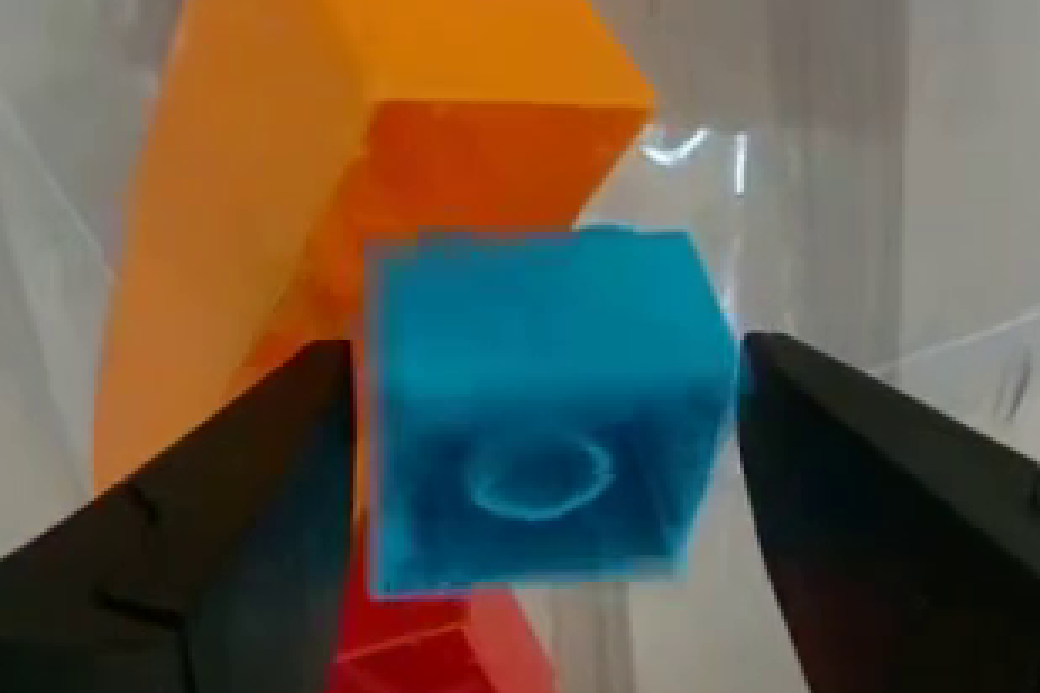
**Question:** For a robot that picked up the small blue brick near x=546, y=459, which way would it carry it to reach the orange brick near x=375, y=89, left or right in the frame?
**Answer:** Left.

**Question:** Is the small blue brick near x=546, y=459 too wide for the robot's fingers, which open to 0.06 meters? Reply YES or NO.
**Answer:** NO.

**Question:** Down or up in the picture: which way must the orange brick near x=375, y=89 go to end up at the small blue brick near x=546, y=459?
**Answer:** Down.

